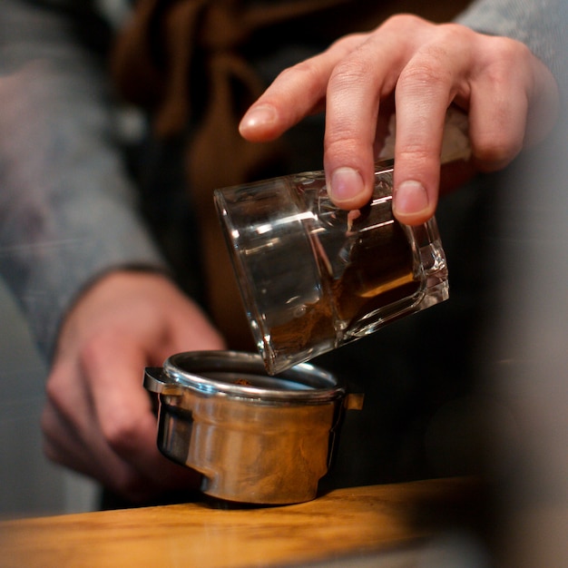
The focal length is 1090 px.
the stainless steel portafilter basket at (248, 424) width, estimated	8 centimetres
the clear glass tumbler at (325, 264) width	7 centimetres
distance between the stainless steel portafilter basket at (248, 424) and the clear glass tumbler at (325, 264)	7 centimetres
